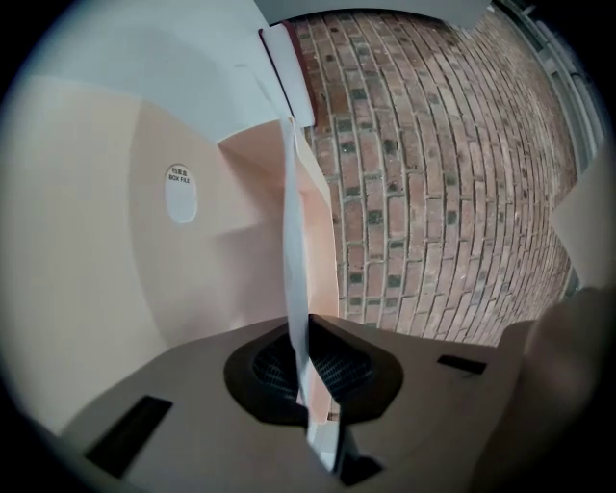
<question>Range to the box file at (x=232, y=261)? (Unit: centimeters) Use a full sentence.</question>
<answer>The range from the camera to the box file at (x=232, y=261) is 11.0 cm.</answer>
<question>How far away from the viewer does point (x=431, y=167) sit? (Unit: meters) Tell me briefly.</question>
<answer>Measured from the camera, point (x=431, y=167) is 0.336 m away.</answer>
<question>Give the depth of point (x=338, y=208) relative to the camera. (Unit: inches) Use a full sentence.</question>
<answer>From where the picture was taken, point (x=338, y=208) is about 17.1 in away.</answer>
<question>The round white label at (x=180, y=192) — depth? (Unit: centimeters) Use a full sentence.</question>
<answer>The distance between the lens and the round white label at (x=180, y=192) is 6.9 cm.</answer>
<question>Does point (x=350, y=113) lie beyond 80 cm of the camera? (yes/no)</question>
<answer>No</answer>
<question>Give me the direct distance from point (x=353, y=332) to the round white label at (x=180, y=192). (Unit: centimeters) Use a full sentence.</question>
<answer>In the real scene, point (x=353, y=332) and the round white label at (x=180, y=192) are separated by 13.6 cm, point to point.</answer>
